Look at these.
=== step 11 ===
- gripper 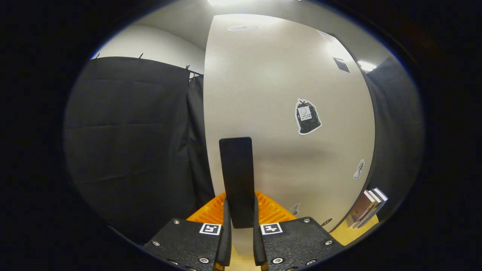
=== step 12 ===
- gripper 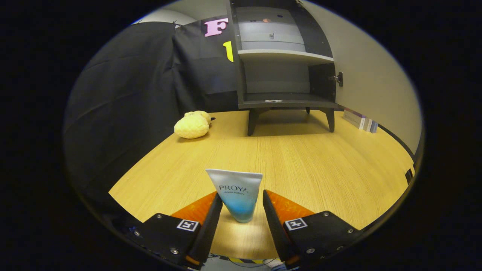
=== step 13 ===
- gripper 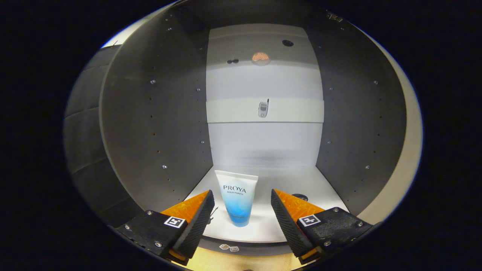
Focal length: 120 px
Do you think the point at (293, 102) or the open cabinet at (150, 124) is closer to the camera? open cabinet at (150, 124)
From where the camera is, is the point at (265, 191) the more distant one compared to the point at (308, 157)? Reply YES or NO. NO
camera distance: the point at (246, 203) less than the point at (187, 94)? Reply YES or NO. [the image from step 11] YES
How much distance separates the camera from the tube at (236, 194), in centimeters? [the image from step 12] 11.1
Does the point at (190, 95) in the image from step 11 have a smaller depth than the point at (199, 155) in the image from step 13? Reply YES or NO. NO
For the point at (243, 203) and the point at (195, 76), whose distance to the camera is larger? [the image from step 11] point at (195, 76)
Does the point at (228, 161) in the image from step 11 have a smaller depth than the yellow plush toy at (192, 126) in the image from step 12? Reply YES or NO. YES
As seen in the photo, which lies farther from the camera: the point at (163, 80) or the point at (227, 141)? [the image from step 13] point at (227, 141)
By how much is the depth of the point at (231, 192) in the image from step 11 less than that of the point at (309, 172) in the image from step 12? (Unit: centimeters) 11.6
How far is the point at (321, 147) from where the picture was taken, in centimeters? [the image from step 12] 32.0
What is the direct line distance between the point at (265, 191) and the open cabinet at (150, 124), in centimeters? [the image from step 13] 29.4
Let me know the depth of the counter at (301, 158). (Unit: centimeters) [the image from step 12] 29.2
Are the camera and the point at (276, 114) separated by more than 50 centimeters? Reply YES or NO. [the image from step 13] NO
